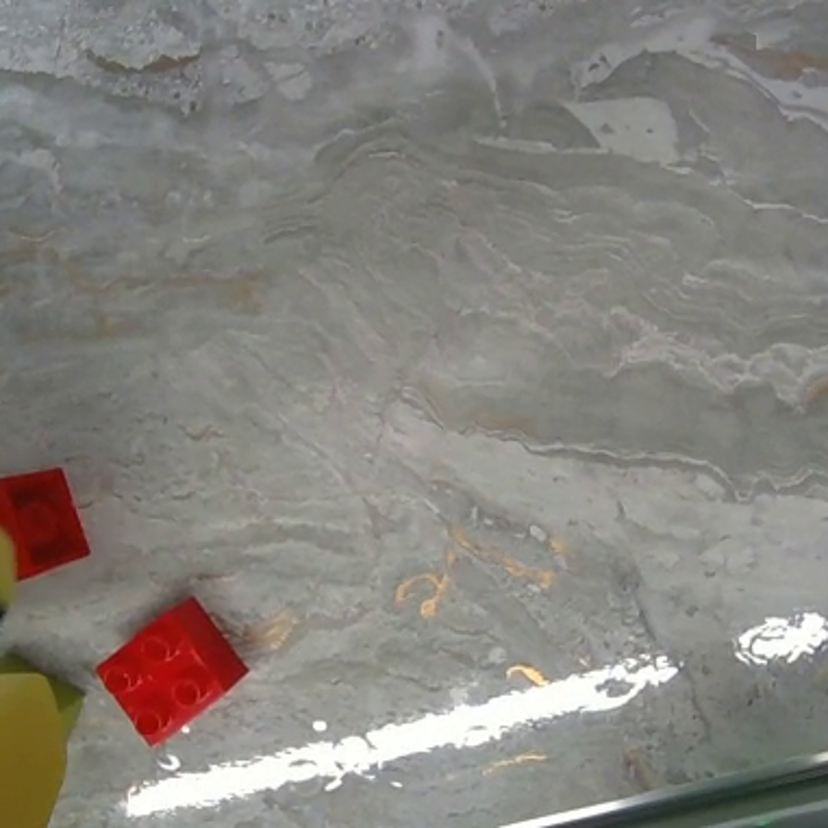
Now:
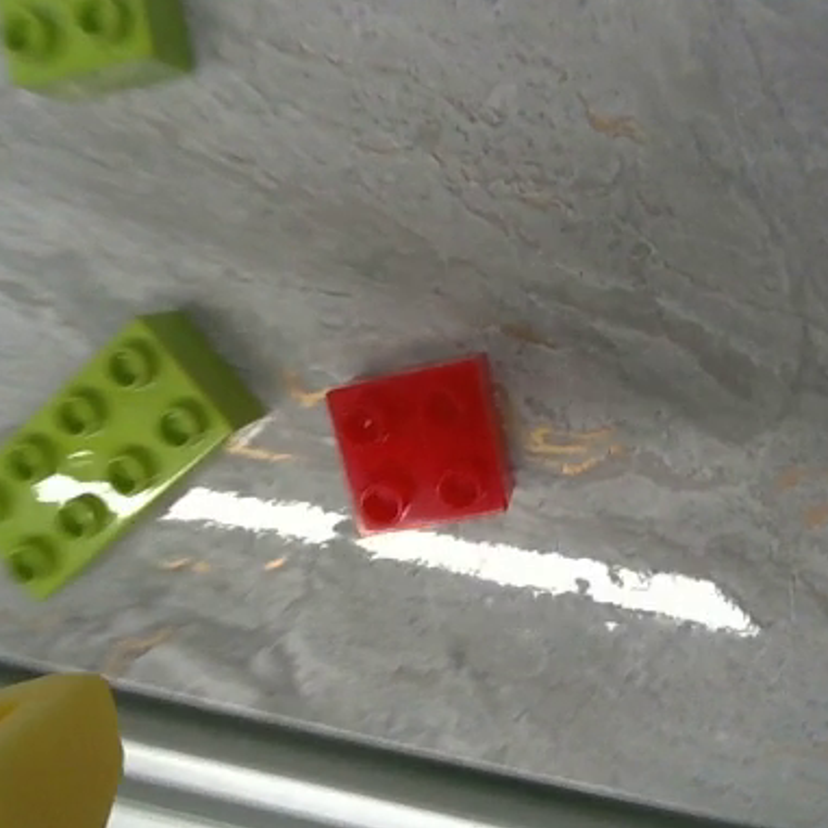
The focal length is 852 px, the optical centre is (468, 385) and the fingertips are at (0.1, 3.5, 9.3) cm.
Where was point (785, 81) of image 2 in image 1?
[283, 367]
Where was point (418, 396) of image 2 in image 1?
[141, 646]
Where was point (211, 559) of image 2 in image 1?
[93, 807]
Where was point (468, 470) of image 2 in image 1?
[186, 677]
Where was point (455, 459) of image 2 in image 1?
[177, 674]
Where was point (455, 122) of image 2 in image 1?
[119, 472]
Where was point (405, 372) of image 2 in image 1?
[141, 632]
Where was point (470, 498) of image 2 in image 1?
[194, 695]
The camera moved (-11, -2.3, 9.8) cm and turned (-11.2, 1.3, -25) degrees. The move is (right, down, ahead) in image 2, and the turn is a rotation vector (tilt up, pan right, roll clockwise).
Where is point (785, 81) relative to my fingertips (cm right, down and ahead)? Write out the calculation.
Same point in image 1: (283, 367)
Lens distortion: small
With the camera's turn undone = (283, 367) rotated by (11.2, -1.3, 25) degrees = (320, 118)
Shift in x = 320 − 785 = -465 px
Pixels from centre = 320 − 468 = -148 px
Depth = (focal length × move right − pixels from centre × move ahead) / shift = (852 × (-11) − (-148) × 9.8) / (-465) = (-9372 − (-1450.4)) / (-465) = -7921.6 / (-465) = 17.0 cm
Right of the camera = (x − centre x) × depth / focal length = (785 − 468) × 17.0 / 852 = 6.3 cm
Down from the camera = (y − centre y) × depth / focal length = (81 − 385) × 17.0 / 852 = -6.1 cm
Offset = (right, down, depth) − fingertips = (6.3, -6.1, 17.0) − (0.1, 3.5, 9.3) = (6.2, -9.6, 7.7) cm
Between the fingers? no
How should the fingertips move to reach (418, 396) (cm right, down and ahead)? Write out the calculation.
Same point in image 1: (141, 646)
Lens distortion: small
With the camera's turn undone = (141, 646) rotated by (11.2, -1.3, 25) degrees = (83, 317)
Shift in x = 83 − 418 = -335 px
Pixels from centre = 83 − 468 = -385 px
Depth = (focal length × move right − pixels from centre × move ahead) / shift = (852 × (-11) − (-385) × 9.8) / (-335) = (-9372 − (-3773)) / (-335) = -5599 / (-335) = 16.7 cm
Right of the camera = (x − centre x) × depth / focal length = (418 − 468) × 16.7 / 852 = -1.0 cm
Down from the camera = (y − centre y) × depth / focal length = (396 − 385) × 16.7 / 852 = 0.2 cm
Offset = (right, down, depth) − fingertips = (-1.0, 0.2, 16.7) − (0.1, 3.5, 9.3) = (-1.1, -3.3, 7.4) cm
Between the fingers? no
